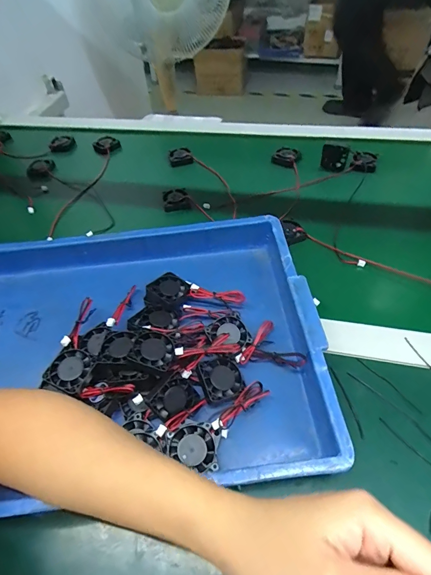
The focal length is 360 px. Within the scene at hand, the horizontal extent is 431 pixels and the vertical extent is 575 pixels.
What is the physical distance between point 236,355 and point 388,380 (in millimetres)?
151

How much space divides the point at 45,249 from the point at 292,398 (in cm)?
33.4

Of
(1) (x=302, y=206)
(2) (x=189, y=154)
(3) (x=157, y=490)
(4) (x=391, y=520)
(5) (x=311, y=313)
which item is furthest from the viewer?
(2) (x=189, y=154)

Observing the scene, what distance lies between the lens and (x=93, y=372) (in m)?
0.34

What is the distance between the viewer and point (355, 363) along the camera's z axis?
363mm

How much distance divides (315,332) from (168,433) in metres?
0.16

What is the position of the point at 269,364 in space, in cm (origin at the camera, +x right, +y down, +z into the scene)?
(5.5, 7.8, 36.6)

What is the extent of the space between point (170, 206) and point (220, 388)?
0.32 metres

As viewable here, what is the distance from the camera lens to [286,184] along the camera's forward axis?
674 millimetres

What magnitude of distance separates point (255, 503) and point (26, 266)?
1.304ft

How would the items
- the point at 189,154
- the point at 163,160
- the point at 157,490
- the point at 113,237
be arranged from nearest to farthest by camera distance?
1. the point at 157,490
2. the point at 113,237
3. the point at 189,154
4. the point at 163,160

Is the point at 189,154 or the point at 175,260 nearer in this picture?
the point at 175,260

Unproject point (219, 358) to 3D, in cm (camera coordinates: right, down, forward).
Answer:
(0.4, 7.0, 35.3)

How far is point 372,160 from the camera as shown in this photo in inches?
23.41

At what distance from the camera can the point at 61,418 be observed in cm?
27.0

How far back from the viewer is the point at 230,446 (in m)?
0.32

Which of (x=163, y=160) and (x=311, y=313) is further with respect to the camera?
(x=163, y=160)

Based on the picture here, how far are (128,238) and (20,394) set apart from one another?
21.3cm

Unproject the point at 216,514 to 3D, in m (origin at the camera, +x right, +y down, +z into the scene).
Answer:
(0.000, 0.126, 0.199)

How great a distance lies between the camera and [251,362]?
366 mm

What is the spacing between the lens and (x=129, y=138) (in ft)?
2.41

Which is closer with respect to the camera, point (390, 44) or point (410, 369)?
point (410, 369)

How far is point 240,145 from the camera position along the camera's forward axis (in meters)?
0.70
